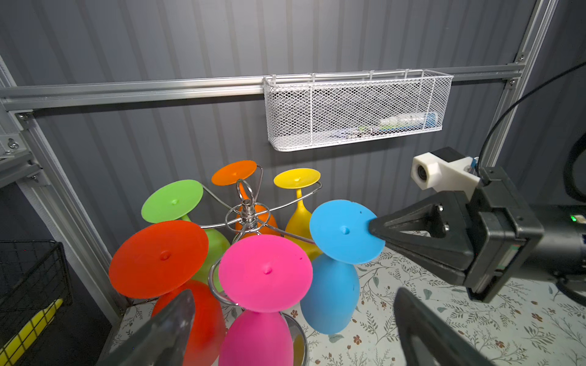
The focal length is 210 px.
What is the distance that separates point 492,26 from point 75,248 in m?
1.120

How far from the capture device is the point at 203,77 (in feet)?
1.343

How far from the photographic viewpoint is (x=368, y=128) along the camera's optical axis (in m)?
0.415

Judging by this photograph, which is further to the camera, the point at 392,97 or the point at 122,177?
the point at 122,177

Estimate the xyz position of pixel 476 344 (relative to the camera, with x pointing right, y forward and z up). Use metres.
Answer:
(0.368, 0.411, -0.302)

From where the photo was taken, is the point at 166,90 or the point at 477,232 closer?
the point at 477,232

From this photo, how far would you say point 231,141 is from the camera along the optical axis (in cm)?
47.5

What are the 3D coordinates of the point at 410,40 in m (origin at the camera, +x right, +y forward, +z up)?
(0.281, 0.494, 0.322)

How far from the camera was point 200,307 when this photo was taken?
0.733 feet

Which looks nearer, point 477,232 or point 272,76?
point 477,232

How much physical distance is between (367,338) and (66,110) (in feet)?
2.336

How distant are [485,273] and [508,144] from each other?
0.793 m

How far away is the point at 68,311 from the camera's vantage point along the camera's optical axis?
0.409 metres

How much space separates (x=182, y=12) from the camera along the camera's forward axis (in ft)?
1.193

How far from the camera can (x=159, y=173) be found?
0.457 meters

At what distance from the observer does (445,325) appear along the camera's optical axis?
0.234 feet

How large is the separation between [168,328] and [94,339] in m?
0.613

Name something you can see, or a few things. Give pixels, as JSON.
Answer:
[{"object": "pink glass", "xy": [265, 272]}]
